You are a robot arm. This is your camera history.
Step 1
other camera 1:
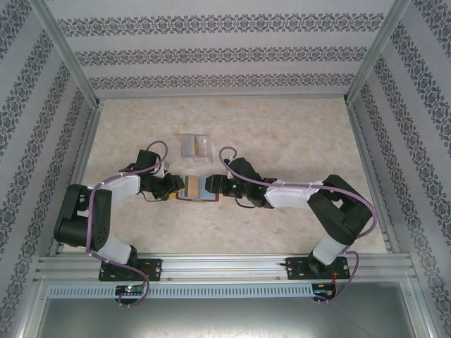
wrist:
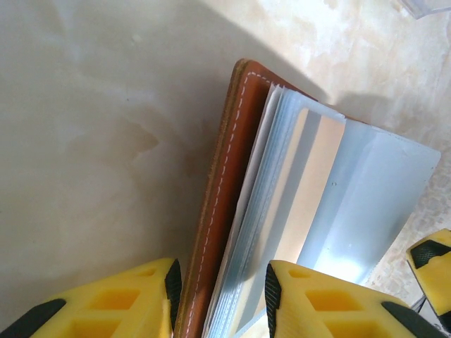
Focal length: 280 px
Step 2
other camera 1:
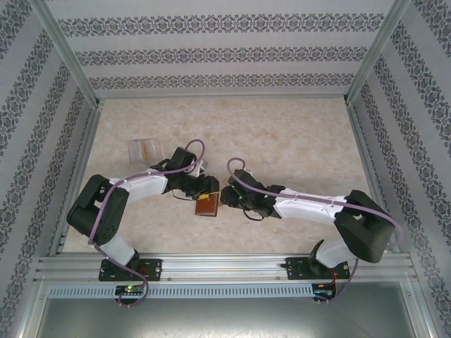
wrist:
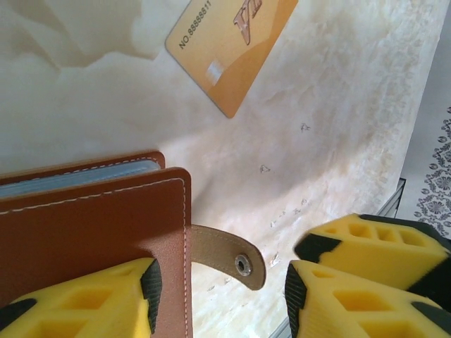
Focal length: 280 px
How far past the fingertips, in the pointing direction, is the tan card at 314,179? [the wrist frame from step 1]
Along the gripper's pointing direction, the tan card at 314,179 lies ahead of the fingertips by 2.7cm.
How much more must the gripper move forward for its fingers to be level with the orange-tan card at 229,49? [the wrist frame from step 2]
The approach-axis offset between the TCP and the orange-tan card at 229,49 is 7.6cm.
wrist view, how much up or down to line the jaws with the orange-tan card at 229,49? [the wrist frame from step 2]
For the arm to point straight at the orange-tan card at 229,49, its up/down shift in the gripper's own frame is 6.6cm up.
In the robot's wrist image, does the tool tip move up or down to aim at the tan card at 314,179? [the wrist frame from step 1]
For the jaws to point directly at the tan card at 314,179, the camera frame direction is up.
